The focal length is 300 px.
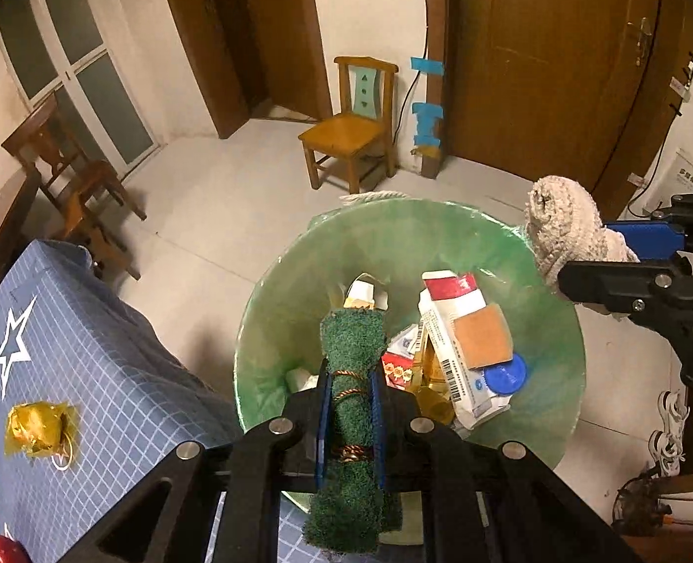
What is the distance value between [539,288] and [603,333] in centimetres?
93.3

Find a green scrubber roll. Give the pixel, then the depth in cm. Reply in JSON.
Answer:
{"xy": [351, 348], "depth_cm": 10.1}

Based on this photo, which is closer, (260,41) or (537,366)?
(537,366)

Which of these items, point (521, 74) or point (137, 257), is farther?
point (137, 257)

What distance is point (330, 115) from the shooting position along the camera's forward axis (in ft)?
3.929

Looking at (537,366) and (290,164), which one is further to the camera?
(290,164)

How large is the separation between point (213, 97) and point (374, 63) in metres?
1.097

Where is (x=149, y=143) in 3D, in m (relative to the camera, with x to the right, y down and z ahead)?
(-1.441, -1.014, 1.703)

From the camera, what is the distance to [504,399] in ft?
0.717

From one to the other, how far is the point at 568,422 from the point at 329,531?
15.7 cm

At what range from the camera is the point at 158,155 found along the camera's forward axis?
67.63 inches

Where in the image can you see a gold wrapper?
[38, 430]

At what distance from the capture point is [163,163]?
5.385 feet

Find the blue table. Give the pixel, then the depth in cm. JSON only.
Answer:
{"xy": [120, 397], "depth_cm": 16.3}

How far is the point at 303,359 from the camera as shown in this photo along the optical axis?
256mm

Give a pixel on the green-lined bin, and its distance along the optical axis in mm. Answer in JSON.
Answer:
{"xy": [272, 328], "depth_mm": 212}

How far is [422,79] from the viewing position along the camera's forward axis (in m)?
0.859

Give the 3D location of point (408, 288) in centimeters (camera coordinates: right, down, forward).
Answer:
(6.0, 0.7, 28.9)

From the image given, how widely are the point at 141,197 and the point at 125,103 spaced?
29.52 inches

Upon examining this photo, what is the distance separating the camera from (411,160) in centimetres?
117.6

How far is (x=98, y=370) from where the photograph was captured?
17.4 centimetres
